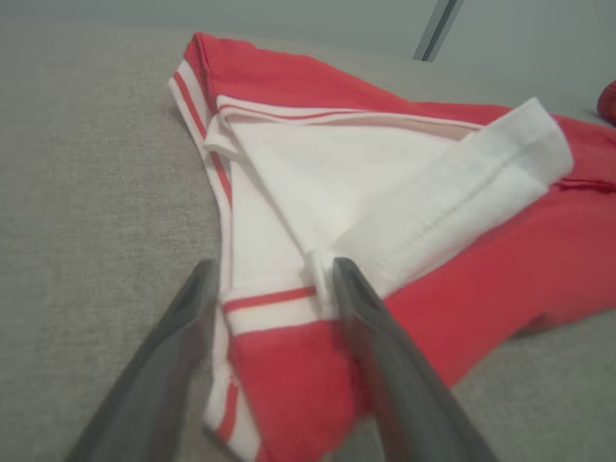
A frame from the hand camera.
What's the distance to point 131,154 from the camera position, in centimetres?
12.7
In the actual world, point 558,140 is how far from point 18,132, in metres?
0.221
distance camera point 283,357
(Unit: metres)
0.082
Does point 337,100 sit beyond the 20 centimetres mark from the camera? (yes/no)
no
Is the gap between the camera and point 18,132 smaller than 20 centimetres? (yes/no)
yes
